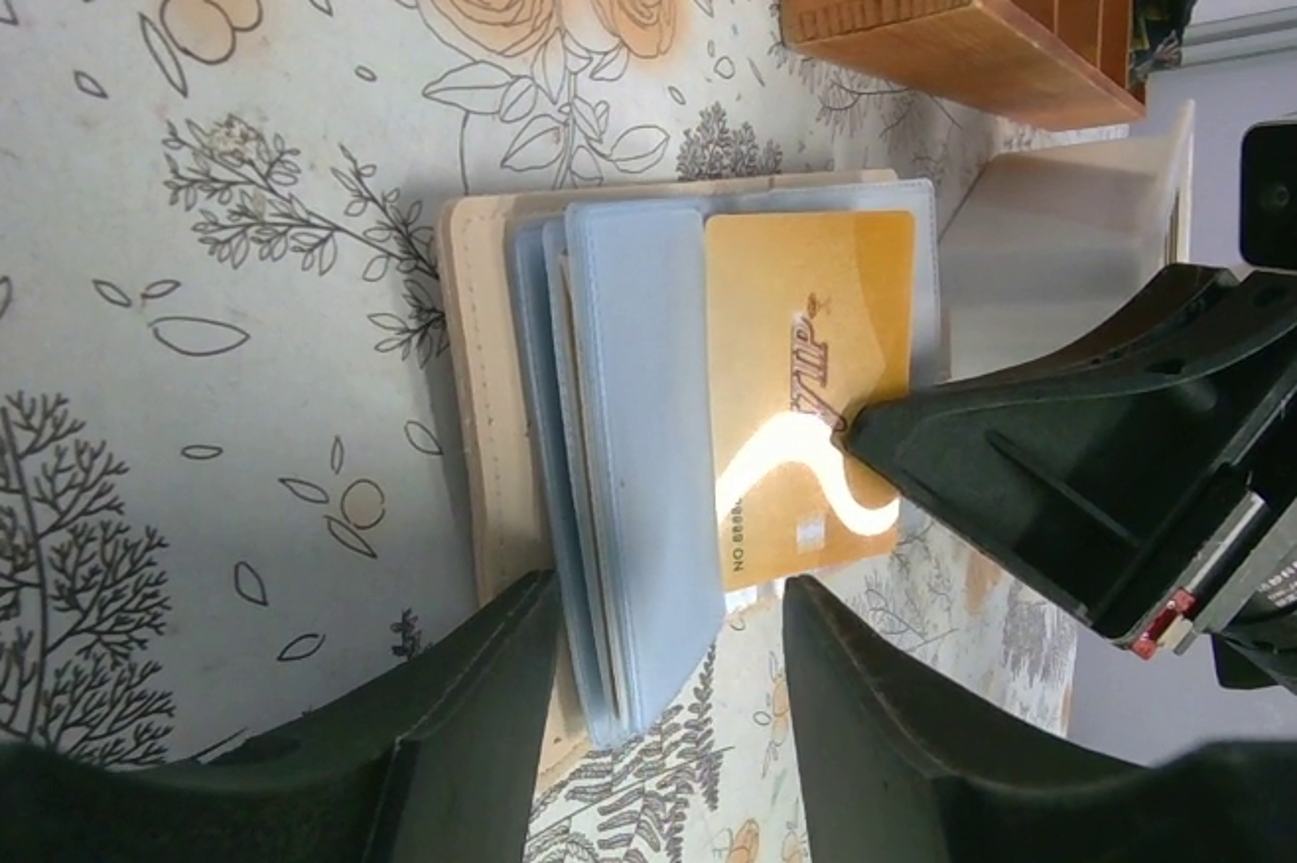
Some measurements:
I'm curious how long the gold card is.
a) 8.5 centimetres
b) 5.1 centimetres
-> a
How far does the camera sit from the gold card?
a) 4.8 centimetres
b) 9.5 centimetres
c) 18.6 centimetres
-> c
